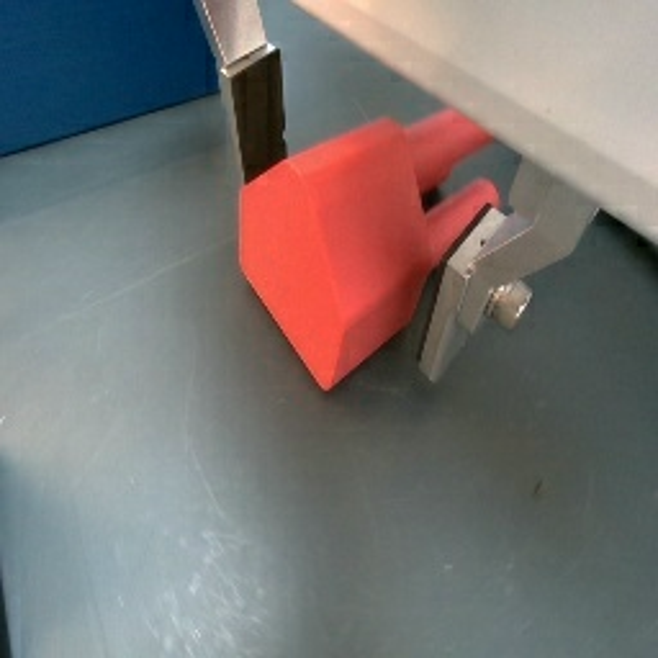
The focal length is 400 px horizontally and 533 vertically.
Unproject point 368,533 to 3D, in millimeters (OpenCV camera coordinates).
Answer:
(14, 45, 116)

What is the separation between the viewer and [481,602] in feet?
0.363

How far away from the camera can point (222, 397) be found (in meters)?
0.132

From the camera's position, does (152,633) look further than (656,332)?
No

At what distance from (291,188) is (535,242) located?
0.062 m

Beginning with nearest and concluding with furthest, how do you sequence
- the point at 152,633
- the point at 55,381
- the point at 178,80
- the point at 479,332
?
the point at 152,633, the point at 55,381, the point at 479,332, the point at 178,80

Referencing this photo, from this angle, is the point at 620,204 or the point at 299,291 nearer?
the point at 620,204

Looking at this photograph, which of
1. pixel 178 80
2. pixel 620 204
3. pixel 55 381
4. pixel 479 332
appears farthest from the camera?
pixel 178 80

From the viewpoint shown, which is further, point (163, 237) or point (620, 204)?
point (163, 237)

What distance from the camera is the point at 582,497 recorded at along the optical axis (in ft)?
0.417

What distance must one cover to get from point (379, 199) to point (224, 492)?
7.9cm

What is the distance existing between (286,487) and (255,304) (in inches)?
2.12

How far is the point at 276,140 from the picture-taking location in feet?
0.517

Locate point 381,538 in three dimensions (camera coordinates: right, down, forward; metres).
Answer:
(0.017, 0.046, 0.116)

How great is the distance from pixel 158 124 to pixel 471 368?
0.545 ft

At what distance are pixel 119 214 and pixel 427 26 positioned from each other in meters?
0.140

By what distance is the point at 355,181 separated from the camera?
11.2 centimetres

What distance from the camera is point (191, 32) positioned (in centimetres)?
18.6

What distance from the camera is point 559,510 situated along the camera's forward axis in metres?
0.124

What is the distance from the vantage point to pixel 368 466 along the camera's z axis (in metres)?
0.126

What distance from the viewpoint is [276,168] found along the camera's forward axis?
0.364 ft

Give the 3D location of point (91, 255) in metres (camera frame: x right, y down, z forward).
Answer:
(-0.089, -0.021, 0.153)

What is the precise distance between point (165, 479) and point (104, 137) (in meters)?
0.133
